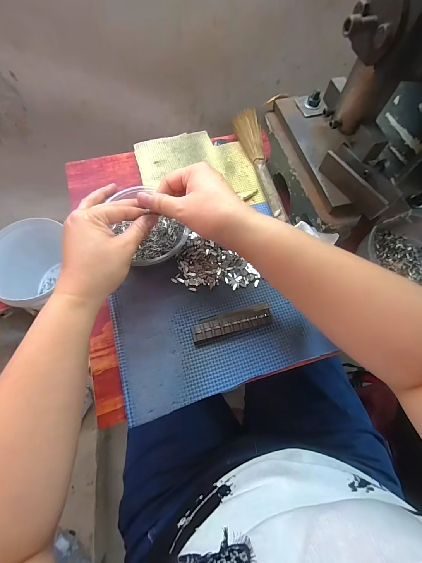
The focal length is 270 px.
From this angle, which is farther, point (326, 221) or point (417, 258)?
point (417, 258)

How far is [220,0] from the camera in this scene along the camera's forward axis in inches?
16.87

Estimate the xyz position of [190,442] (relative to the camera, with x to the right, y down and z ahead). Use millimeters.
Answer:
(-33, 253, 424)

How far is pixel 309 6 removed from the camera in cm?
43.8

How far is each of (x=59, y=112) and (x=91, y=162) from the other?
0.229m

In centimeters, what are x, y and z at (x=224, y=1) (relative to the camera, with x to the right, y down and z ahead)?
(2.2, -44.6, 42.9)

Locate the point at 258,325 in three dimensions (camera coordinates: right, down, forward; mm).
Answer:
(57, 53, 327)

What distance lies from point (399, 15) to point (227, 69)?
391 mm

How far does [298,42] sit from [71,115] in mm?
468

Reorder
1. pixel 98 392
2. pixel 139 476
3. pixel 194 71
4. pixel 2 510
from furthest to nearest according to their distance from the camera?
1. pixel 194 71
2. pixel 139 476
3. pixel 98 392
4. pixel 2 510

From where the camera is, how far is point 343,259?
239 mm

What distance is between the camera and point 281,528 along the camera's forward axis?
222mm

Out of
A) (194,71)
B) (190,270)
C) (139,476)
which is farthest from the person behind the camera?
(194,71)

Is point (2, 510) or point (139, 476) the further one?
point (139, 476)

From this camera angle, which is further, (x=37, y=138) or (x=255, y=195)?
(x=37, y=138)

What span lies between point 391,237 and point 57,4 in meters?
0.619

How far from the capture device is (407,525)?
187 mm

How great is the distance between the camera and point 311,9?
441 millimetres

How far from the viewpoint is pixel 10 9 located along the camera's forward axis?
41.4 centimetres

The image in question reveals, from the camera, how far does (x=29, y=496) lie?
19.4cm

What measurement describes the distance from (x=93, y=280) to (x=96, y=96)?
0.493 m

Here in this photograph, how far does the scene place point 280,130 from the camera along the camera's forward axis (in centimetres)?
38.3

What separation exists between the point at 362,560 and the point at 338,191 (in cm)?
33.2
